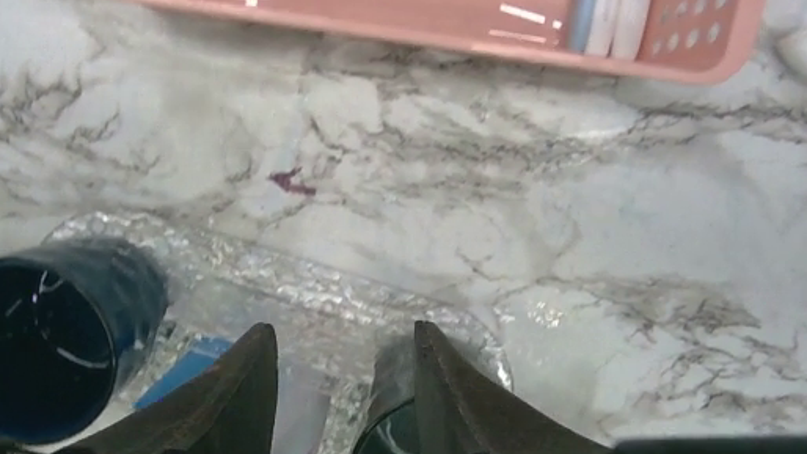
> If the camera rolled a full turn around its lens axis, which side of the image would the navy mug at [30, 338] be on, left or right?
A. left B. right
A
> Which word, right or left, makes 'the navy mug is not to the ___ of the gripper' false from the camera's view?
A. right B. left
B
